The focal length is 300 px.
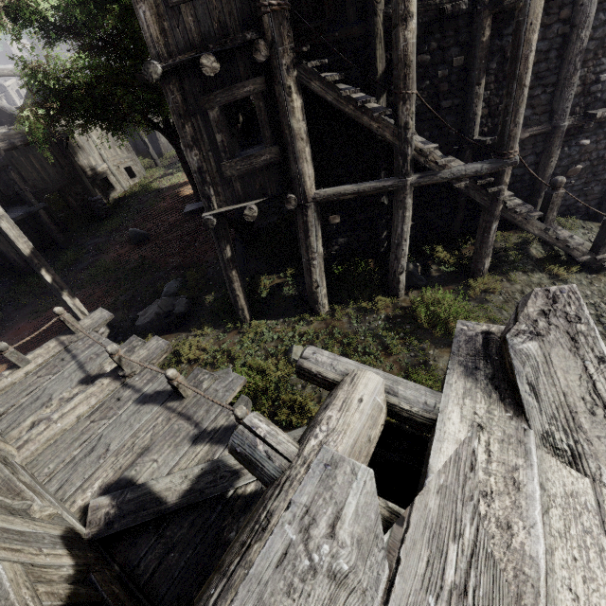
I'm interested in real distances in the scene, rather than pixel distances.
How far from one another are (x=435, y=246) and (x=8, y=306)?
1772 cm

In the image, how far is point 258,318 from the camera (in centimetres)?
934

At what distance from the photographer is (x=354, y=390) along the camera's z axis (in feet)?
6.67

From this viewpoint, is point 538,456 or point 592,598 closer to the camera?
point 592,598

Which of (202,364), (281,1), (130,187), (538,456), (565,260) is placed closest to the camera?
(538,456)

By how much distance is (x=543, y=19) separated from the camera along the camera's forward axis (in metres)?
7.16

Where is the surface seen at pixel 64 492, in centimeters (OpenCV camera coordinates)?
(-345, 275, 439)

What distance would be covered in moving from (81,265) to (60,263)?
1227 millimetres

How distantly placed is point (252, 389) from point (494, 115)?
9721 mm

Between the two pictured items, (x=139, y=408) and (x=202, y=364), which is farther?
(x=202, y=364)

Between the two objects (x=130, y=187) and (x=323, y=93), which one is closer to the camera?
(x=323, y=93)

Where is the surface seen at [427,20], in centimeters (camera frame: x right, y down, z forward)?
(288, -653, 700)

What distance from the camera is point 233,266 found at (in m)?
8.14

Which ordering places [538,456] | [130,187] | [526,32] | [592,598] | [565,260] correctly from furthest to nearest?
[130,187] → [565,260] → [526,32] → [538,456] → [592,598]

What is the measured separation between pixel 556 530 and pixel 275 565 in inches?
48.2

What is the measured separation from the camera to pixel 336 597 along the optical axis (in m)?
1.15

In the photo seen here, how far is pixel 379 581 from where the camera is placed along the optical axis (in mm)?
1186

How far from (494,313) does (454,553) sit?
772 cm

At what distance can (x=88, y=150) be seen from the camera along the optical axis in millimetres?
19938

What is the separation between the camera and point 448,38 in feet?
23.8

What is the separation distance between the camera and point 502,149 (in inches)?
267

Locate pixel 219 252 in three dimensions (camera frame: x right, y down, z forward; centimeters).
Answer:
(-218, -132, 787)

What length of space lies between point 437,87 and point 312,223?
16.0ft
